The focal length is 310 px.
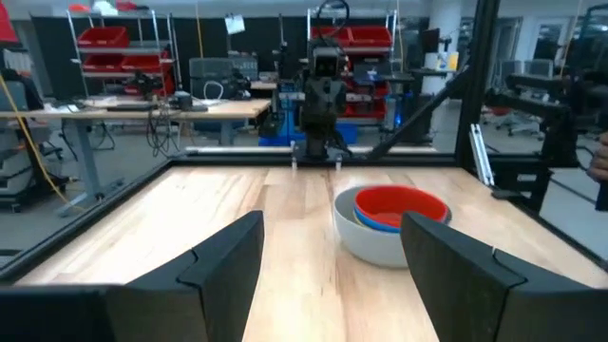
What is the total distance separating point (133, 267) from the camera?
390mm

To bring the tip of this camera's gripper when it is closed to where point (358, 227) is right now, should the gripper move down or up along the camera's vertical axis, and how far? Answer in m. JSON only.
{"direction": "down", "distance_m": 0.046}

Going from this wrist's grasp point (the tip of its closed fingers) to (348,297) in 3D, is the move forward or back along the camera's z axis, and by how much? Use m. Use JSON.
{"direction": "forward", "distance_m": 0.233}

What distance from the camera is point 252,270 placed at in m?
0.092

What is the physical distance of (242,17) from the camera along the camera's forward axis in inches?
156.93

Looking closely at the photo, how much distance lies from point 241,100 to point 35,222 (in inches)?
70.20

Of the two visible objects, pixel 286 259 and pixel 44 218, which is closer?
pixel 286 259

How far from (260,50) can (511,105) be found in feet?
12.541

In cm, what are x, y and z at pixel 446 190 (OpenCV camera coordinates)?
(28.9, 3.4, 63.1)

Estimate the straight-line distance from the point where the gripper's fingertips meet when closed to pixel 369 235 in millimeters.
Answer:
271

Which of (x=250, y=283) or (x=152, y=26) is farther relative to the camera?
(x=152, y=26)

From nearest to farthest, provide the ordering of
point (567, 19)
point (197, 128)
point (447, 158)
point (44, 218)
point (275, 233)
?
point (275, 233)
point (447, 158)
point (44, 218)
point (197, 128)
point (567, 19)

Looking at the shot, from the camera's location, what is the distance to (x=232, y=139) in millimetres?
2607

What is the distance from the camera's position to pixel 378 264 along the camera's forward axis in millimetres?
396

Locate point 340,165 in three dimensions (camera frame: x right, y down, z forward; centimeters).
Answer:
(8.3, -2.0, 75.8)

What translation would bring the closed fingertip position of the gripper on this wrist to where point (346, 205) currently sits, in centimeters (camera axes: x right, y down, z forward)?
(4.9, 2.8, 34.7)

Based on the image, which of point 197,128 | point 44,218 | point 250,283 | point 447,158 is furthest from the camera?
point 197,128

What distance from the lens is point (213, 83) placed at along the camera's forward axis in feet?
8.899

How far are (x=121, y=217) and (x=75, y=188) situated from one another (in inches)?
110.73

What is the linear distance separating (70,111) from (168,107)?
64.2 cm

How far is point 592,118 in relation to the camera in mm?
654

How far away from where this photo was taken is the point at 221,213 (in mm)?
536

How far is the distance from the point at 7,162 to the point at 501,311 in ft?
10.257

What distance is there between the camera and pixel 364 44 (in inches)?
161.16

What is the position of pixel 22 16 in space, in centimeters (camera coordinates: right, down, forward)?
(-363.4, -200.8, 390.5)

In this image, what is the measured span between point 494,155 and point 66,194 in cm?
313.9

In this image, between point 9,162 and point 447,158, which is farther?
point 9,162
